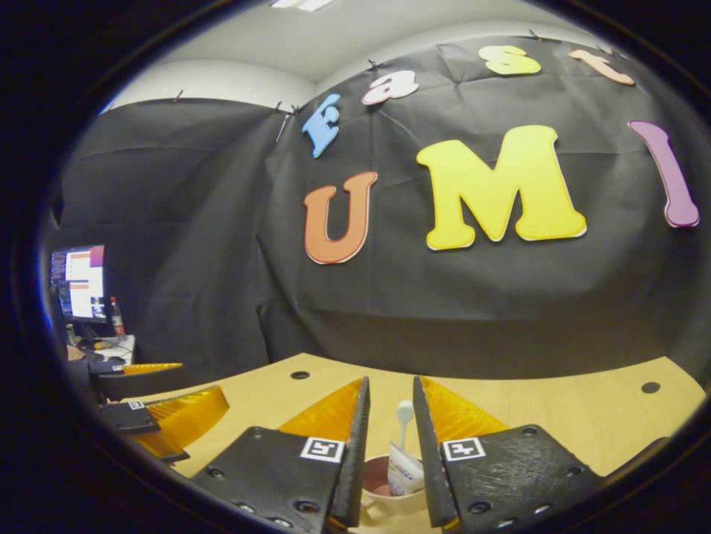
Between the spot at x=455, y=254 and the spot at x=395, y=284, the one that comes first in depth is the spot at x=455, y=254.
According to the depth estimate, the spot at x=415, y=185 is 56.0 centimetres from the camera.
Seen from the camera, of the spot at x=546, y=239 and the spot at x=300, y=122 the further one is the spot at x=300, y=122.
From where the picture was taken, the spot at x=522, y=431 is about 5.1 centimetres away.
